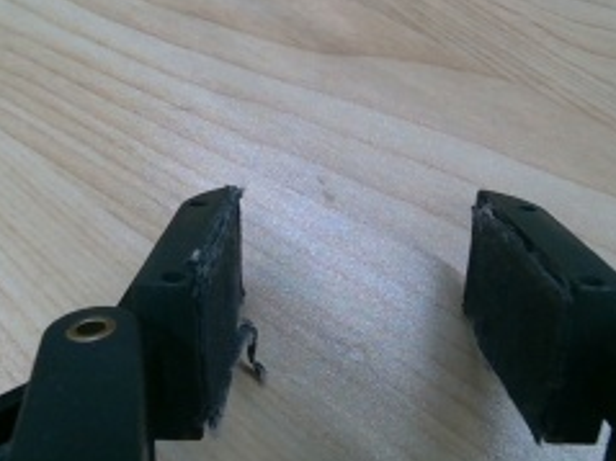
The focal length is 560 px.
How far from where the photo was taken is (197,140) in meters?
0.127

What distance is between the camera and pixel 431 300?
10.9cm

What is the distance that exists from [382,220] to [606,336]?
0.055 m

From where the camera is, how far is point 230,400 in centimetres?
9.9

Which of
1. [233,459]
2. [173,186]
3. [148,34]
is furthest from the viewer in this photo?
[148,34]

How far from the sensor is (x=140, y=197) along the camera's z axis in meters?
0.120

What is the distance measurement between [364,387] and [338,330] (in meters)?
0.011

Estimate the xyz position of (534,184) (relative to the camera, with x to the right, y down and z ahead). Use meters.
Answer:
(0.050, -0.010, 0.122)

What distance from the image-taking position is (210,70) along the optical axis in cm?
13.7

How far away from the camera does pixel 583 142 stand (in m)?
0.128

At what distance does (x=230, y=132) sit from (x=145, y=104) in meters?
0.022

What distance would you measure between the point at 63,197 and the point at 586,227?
0.111 metres

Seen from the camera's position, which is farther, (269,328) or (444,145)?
(444,145)

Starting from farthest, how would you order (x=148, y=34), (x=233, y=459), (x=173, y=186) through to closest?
(x=148, y=34)
(x=173, y=186)
(x=233, y=459)

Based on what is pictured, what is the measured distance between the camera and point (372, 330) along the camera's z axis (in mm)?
106

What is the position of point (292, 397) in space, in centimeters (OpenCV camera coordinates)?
(-0.3, 3.0, 10.0)

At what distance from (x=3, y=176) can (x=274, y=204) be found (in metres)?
0.060

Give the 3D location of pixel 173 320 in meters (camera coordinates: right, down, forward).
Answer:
(-0.017, 0.011, 0.070)

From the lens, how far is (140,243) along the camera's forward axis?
114 millimetres

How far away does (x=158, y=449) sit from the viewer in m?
0.095

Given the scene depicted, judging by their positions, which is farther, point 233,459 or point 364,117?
point 364,117

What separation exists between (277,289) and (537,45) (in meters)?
0.094
